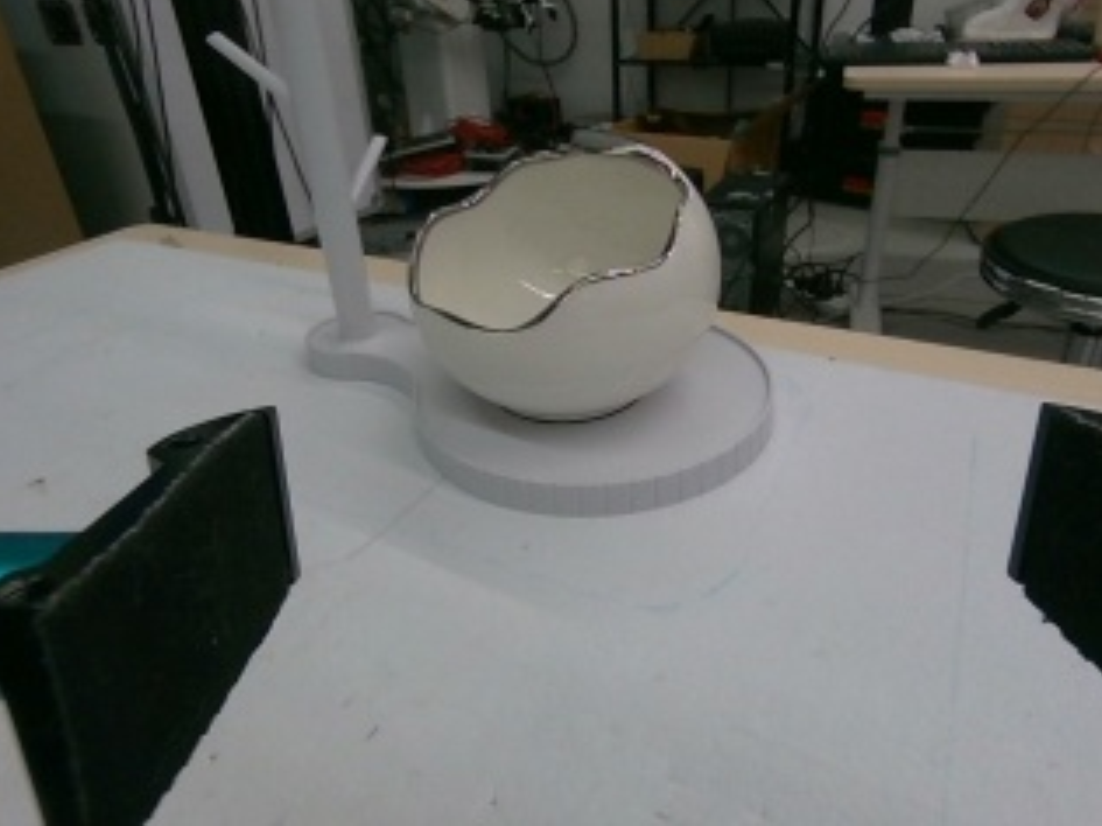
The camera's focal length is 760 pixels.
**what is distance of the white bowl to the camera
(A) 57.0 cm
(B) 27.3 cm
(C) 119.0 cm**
B

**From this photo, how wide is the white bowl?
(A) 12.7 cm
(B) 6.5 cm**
A

